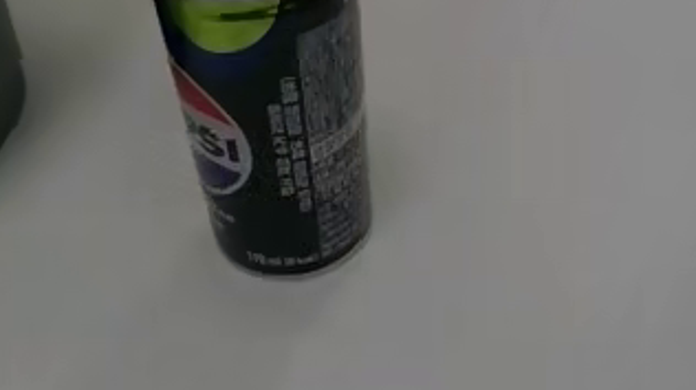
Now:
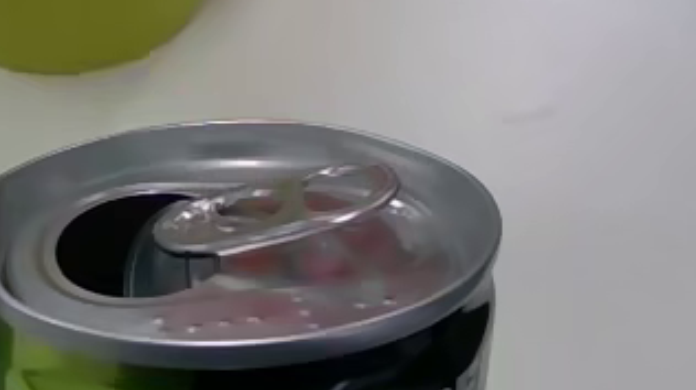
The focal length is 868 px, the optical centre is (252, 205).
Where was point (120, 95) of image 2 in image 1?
out of view
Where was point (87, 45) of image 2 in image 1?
out of view
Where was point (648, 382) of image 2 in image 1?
out of view
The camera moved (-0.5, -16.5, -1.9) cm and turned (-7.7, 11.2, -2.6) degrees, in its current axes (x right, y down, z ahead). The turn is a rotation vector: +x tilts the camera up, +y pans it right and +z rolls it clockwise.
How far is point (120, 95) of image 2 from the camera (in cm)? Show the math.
Match in image 1: out of view, so can't triangulate
Depth by eye: about 43.6 cm
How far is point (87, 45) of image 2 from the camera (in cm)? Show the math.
Match in image 1: out of view, so can't triangulate
Depth by eye: about 43.0 cm
